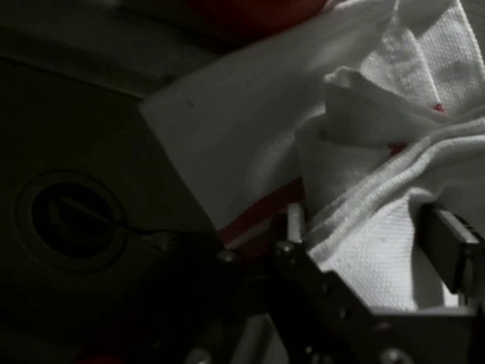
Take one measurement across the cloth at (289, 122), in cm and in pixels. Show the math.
True size ≈ 14.5 cm
Edges: (187, 185), (465, 16)
Size in pixels = √((465 - 187)² + (185 - 16)²) = 325 px
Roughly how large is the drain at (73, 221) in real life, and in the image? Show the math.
True size ≈ 11.4 cm
Edges: (15, 207), (125, 235)
Size in pixels = √((125 - 15)² + (235 - 207)²) = 114 px
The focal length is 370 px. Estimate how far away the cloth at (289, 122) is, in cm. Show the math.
Depth = focal length × true size / size in pixels = 370 × 14.5 / 325 = 16.5 cm
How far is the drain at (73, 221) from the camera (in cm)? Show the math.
Depth = focal length × true size / size in pixels = 370 × 11.4 / 114 = 37.0 cm
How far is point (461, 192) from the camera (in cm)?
16.0
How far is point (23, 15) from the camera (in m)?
0.161
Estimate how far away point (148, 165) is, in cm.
36.3
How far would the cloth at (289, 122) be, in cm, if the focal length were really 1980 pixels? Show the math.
Depth = focal length × true size / size in pixels = 1980 × 14.5 / 325 = 88.3 cm
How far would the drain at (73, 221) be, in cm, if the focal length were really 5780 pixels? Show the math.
Depth = focal length × true size / size in pixels = 5780 × 11.4 / 114 = 578.0 cm
